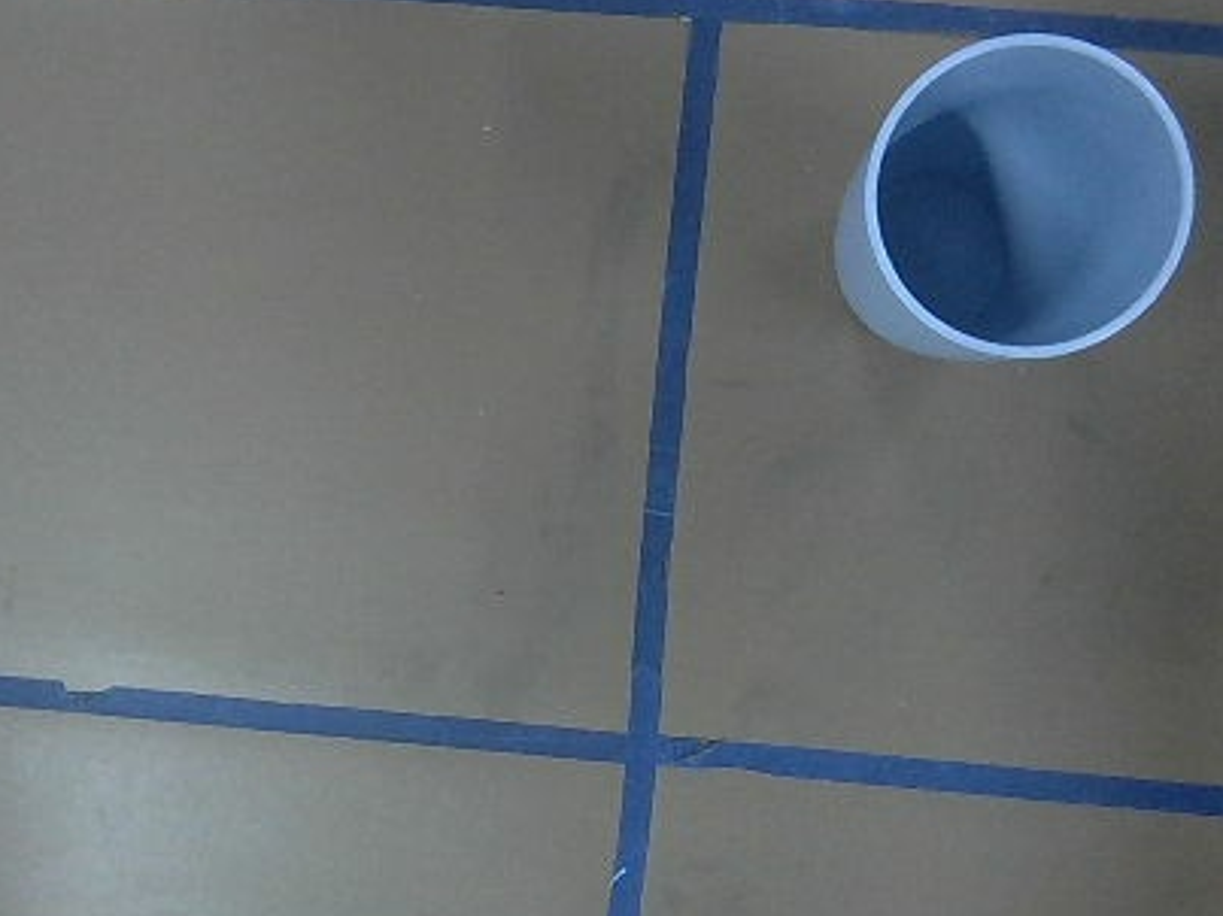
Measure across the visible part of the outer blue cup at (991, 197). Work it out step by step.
Real span ≈ 8.2 cm
Opposite edges: (848, 197), (1194, 197)
Span in pixels = 1194 - 848 = 346 px
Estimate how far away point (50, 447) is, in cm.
45.9
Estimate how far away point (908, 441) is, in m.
0.446
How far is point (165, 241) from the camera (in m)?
0.454
